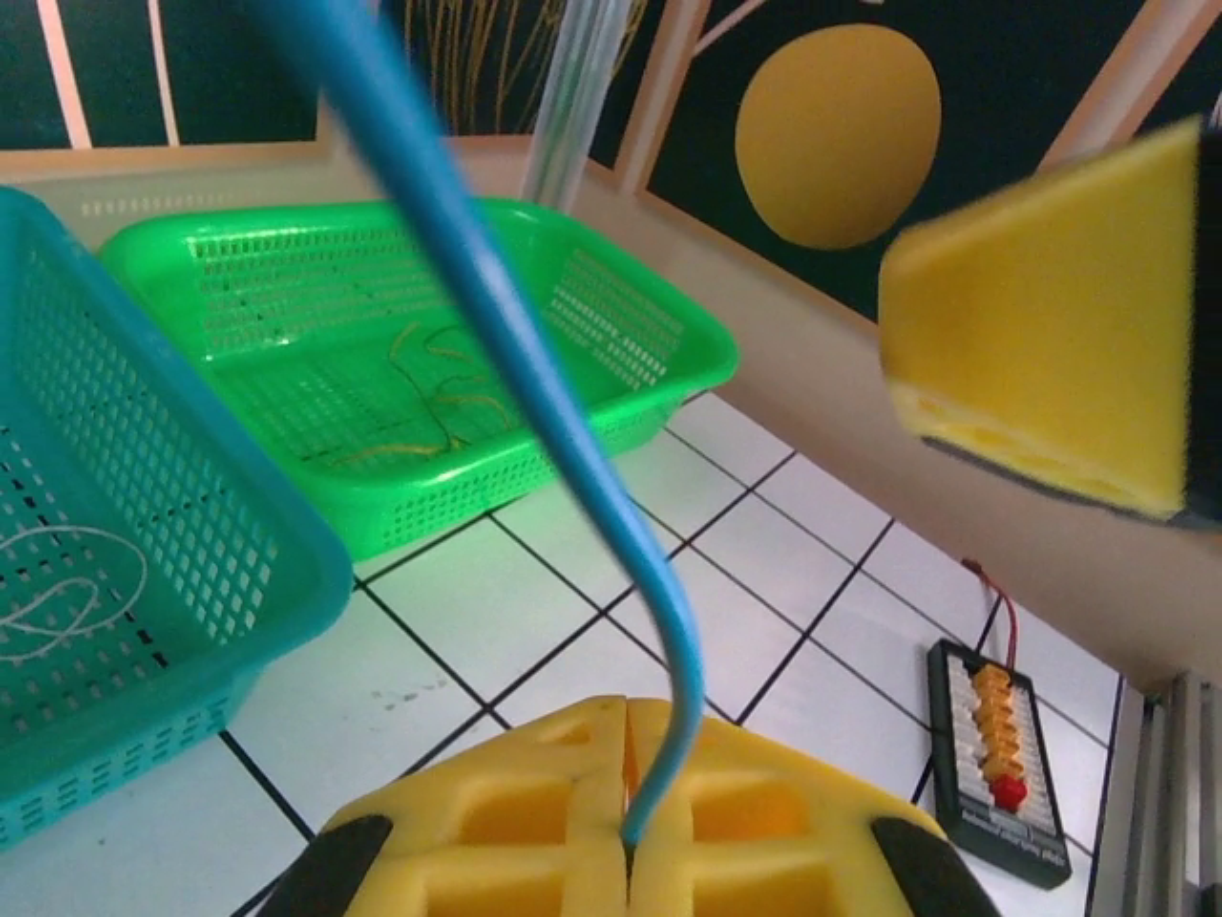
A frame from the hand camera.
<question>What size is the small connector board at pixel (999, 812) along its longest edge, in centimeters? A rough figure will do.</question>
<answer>14</answer>
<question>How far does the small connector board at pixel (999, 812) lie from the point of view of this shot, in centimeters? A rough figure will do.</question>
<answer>41</answer>
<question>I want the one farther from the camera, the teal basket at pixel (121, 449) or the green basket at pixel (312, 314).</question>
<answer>green basket</answer>
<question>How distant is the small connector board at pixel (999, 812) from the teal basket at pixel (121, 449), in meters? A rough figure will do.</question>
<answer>0.50</answer>
